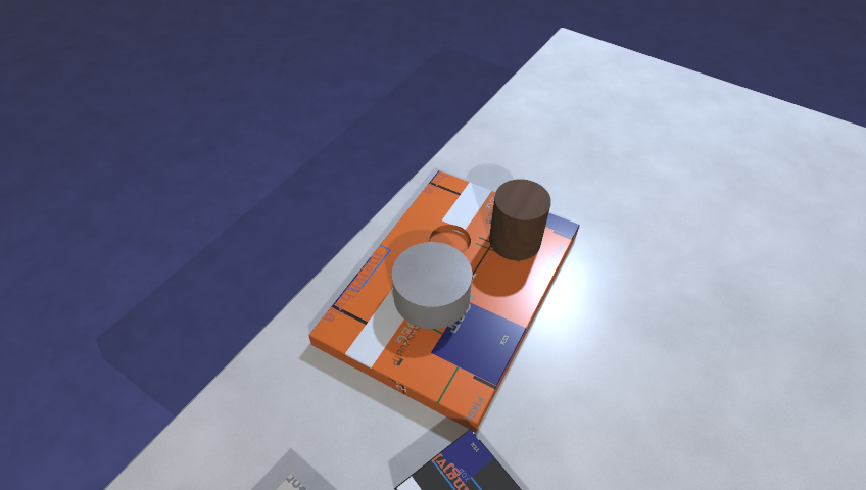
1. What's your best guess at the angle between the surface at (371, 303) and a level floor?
0°
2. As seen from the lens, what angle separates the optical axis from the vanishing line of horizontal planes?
51°
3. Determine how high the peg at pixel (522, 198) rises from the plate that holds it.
3.8 centimetres
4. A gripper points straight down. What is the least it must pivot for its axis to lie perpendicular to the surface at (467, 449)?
0°
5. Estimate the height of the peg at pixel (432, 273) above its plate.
2.3 centimetres
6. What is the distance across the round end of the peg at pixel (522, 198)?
3.3 centimetres
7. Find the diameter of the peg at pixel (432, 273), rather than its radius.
4.5 centimetres
